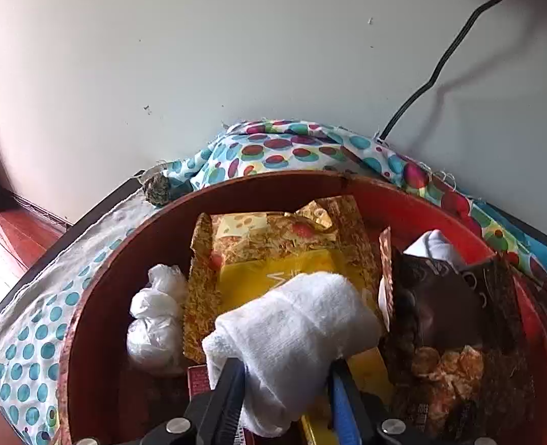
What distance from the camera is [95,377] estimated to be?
0.443 feet

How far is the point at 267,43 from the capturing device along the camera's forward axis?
35.2cm

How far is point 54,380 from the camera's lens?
259mm

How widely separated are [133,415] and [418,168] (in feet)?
1.05

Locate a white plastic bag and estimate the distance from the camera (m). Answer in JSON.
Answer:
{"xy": [155, 324], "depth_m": 0.144}

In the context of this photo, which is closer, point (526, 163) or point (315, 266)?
point (315, 266)

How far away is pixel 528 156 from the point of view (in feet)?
0.89

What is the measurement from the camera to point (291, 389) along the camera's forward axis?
0.313 feet

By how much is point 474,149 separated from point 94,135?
0.71m

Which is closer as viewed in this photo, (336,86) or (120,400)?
(120,400)

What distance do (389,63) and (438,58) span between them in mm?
56

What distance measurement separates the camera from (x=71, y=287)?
365mm

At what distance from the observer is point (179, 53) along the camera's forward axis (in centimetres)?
40.8

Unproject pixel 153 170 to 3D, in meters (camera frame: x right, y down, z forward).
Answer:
(-0.216, -0.101, 0.537)

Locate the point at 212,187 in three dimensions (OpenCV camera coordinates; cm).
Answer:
(-4.6, -2.7, 23.4)

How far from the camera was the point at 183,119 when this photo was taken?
0.48m

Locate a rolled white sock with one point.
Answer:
(295, 329)

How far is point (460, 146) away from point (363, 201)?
0.555 feet

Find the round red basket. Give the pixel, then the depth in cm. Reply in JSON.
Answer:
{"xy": [539, 339], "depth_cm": 14.6}

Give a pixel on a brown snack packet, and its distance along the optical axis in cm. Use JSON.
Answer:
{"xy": [453, 334], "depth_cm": 11.4}

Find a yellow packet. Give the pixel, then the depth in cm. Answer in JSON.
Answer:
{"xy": [284, 256], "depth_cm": 18.3}
